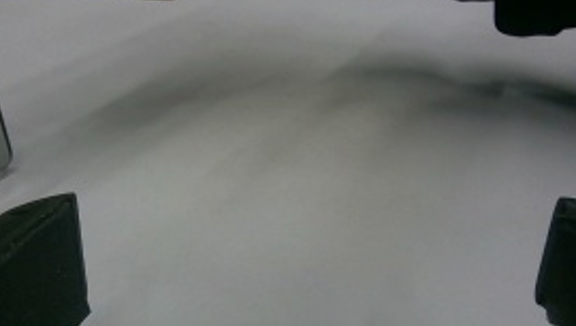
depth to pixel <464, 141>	29 cm
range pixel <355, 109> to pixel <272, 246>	14 cm
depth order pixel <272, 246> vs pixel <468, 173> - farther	Pixel <468, 173>
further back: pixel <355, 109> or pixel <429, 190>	Pixel <355, 109>
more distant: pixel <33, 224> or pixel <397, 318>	Pixel <397, 318>
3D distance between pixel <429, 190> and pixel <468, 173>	3 cm
